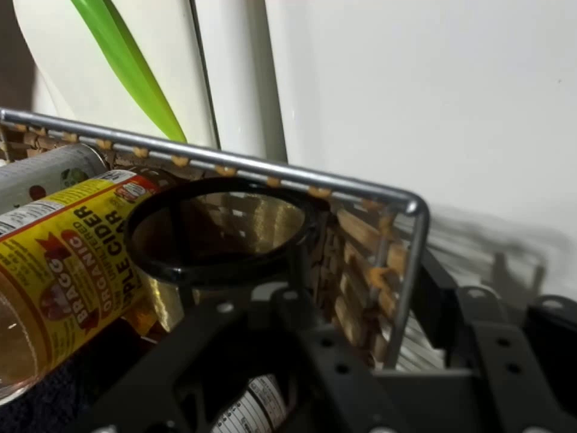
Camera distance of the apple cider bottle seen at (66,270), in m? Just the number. 0.190
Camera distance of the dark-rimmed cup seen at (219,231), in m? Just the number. 0.243
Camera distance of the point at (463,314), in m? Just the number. 0.116
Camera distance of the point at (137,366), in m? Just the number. 0.095
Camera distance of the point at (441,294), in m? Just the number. 0.134
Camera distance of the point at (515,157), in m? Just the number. 0.207
